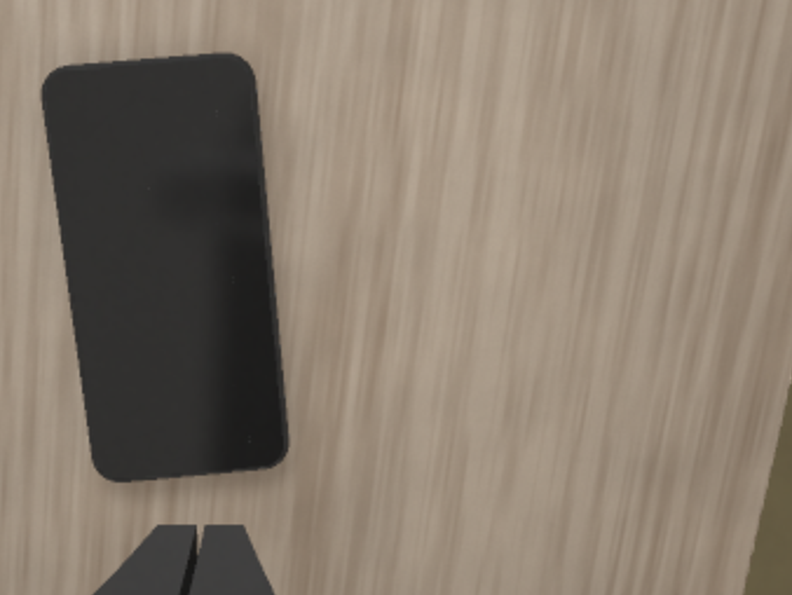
the phone lateral displacement from the jaws - 0.030 m left
remaining fingertip advance to the phone - 0.191 m
the point at (497, 404) separation from fingertips - 0.225 m
